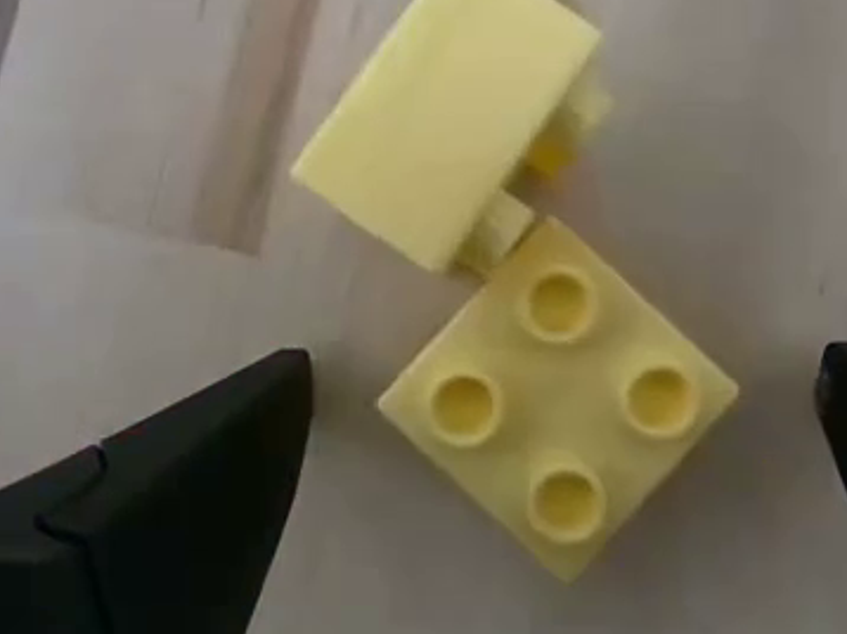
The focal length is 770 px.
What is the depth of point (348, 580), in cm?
10.9
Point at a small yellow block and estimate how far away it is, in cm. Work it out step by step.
Position in the image: (557, 400)
Opposite edges: (463, 310), (654, 486)
Apparent span = √((654 - 463)² + (486 - 310)²) = 260 px
True span ≈ 3.1 cm
Depth = focal length × true span / apparent span = 770 × 3.1 / 260 = 9.2 cm
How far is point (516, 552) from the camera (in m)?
0.109
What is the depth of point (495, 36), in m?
0.080
